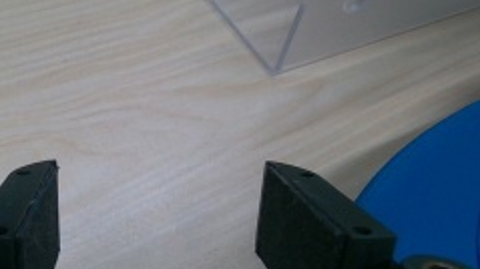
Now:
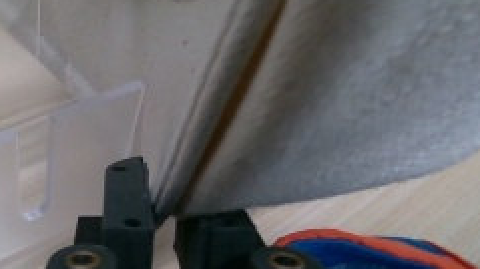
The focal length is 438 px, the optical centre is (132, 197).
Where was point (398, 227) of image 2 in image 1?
out of view
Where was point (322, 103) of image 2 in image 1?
out of view
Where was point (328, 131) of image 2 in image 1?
out of view
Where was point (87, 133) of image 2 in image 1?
out of view
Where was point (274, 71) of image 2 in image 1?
out of view
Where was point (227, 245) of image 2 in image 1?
on the gripper
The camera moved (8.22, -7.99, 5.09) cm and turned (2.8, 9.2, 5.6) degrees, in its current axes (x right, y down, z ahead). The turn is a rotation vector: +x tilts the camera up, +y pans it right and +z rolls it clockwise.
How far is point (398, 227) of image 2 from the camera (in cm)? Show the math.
Match in image 1: out of view, so can't triangulate
Depth by eye ≈ 19.1 cm
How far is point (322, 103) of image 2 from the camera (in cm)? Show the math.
Match in image 1: out of view, so can't triangulate
Depth by eye ≈ 8.1 cm
